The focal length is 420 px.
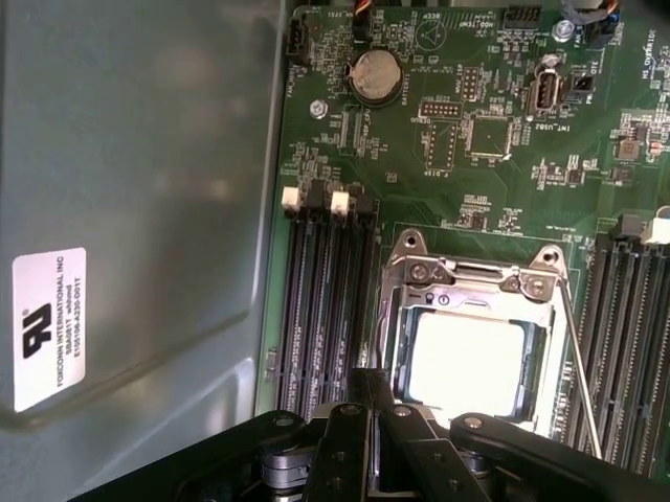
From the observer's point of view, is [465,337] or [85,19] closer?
[85,19]

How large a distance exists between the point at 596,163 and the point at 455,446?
0.404 feet

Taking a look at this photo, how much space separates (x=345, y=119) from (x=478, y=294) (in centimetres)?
9.2

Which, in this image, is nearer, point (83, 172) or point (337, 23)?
point (83, 172)

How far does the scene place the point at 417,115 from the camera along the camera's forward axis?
6.80 inches

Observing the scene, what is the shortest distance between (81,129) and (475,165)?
140 millimetres

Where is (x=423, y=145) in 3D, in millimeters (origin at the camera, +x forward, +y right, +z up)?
(173, 37, 46)

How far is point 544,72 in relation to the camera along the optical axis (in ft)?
0.491

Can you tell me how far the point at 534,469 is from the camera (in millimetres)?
90

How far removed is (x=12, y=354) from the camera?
0.244 feet

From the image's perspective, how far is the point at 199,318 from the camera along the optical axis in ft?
0.464

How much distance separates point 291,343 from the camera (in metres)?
0.189

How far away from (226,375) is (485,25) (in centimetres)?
17.8

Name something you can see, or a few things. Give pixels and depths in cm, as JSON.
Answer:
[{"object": "cpu", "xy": [466, 361], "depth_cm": 16.8}]

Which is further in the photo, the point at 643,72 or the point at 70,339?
the point at 643,72

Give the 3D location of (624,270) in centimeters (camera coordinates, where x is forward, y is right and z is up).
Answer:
(15.8, 11.2, -0.6)

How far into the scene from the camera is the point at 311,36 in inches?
7.06

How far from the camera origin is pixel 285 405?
0.193 metres
